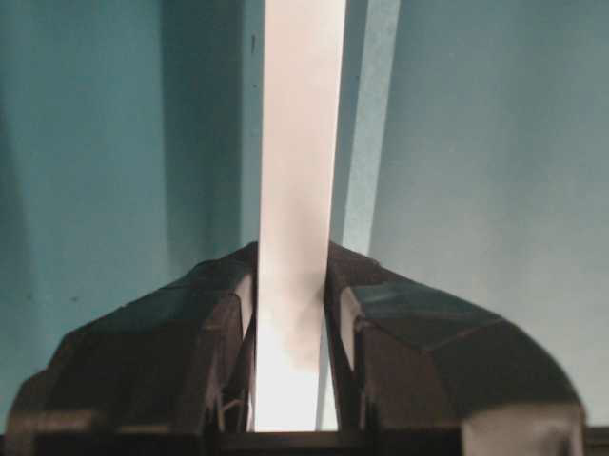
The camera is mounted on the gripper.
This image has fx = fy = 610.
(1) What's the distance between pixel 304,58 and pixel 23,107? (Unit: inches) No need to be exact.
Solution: 6 inches.
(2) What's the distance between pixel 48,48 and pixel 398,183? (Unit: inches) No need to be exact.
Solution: 6 inches.
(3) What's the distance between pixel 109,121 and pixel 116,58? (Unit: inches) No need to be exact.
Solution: 1 inch.
